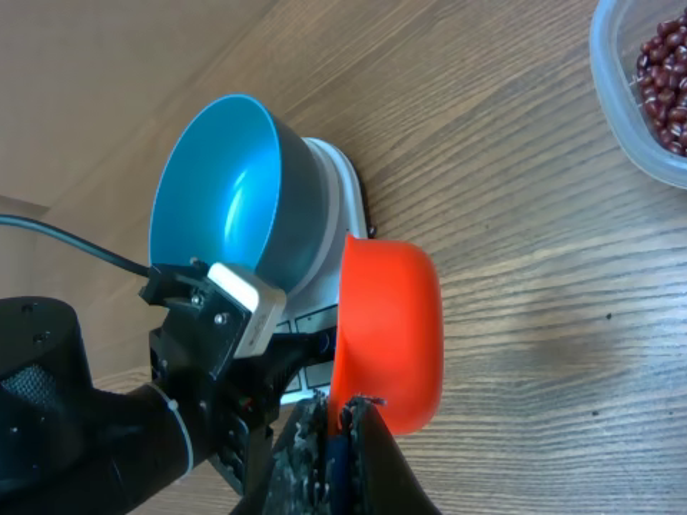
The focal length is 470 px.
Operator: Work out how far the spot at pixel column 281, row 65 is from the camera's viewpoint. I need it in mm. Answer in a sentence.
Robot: The range from the camera to the spot at pixel column 281, row 65 is 495 mm.
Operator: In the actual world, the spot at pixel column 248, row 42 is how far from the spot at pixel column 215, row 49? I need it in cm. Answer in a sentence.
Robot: The segment joining the spot at pixel column 248, row 42 and the spot at pixel column 215, row 49 has a length of 6.6 cm.
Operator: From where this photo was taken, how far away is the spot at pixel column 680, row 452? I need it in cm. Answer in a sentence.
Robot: The spot at pixel column 680, row 452 appears at a camera distance of 21.5 cm.
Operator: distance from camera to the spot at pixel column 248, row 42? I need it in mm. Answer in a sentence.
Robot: The range from the camera to the spot at pixel column 248, row 42 is 550 mm.
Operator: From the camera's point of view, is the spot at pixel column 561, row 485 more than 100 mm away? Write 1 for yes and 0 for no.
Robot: 1
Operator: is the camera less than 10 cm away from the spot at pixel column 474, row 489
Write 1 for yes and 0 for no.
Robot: 0
